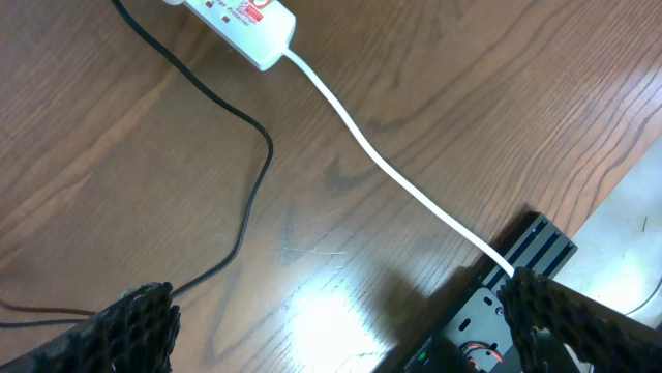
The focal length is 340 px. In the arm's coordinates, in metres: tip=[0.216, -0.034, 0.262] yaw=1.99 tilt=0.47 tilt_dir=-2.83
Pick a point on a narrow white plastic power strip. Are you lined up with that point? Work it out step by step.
Narrow white plastic power strip: pixel (288, 53)
Going straight down, the gripper lands at: (315, 227)
Offset right in the picture ≈ -0.030 m
Offset up in the picture ≈ 0.183 m
Picture right, in the arm's axes = (cos(yaw), sin(yaw)) = (cos(1.99), sin(1.99)) = (-0.407, 0.913)
Picture up, in the arm's axes = (-sin(yaw), cos(yaw)) = (-0.913, -0.407)
Move = offset right × picture right + offset up × picture up = -0.030 × (-0.407, 0.913) + 0.183 × (-0.913, -0.407) = (-0.155, -0.102) m
Target = tip + move = (0.216, -0.034) + (-0.155, -0.102) = (0.061, -0.136) m
Length of the move = √((-0.155)² + (-0.102)²) = 0.186 m
Lined up (within 0.02 m)? 0.186 ≥ 0.02, so no
